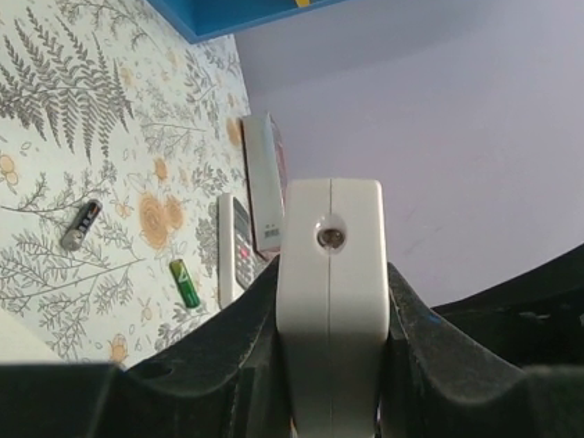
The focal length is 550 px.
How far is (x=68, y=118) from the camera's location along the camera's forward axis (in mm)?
362

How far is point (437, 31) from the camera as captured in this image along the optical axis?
0.795 metres

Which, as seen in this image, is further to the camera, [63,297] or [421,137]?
[421,137]

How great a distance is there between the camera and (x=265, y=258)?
2.280 feet

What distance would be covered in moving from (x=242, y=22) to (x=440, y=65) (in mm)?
339

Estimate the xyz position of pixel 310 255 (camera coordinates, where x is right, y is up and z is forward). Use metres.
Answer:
(0.003, -0.007, 0.098)

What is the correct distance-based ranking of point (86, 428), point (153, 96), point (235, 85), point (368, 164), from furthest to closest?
1. point (368, 164)
2. point (235, 85)
3. point (153, 96)
4. point (86, 428)

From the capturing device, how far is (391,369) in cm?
9.8

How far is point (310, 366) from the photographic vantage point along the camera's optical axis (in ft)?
0.330

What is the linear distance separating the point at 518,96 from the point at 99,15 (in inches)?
23.08

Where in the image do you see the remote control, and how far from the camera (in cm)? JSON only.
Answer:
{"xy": [332, 284], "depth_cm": 9.3}

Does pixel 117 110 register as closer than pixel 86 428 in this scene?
No

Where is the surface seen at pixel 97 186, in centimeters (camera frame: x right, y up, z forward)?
(-13.0, 2.2, 37.9)

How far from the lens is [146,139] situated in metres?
0.462

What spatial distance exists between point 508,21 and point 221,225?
530 millimetres

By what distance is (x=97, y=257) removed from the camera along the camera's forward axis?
14.13 inches

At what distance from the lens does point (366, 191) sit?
10.6cm

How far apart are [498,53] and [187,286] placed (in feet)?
1.914
